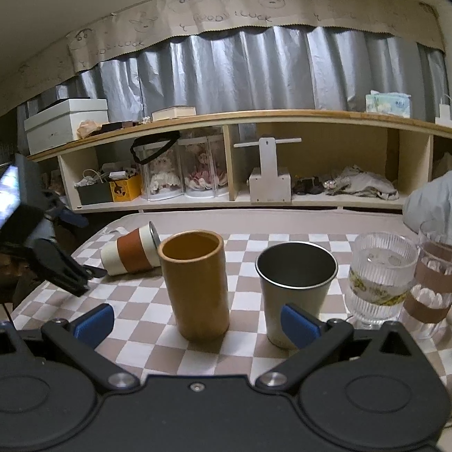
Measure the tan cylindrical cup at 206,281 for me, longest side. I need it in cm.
13.5
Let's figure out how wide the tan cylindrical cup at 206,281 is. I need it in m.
0.066
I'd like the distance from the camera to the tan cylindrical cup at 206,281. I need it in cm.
26.5
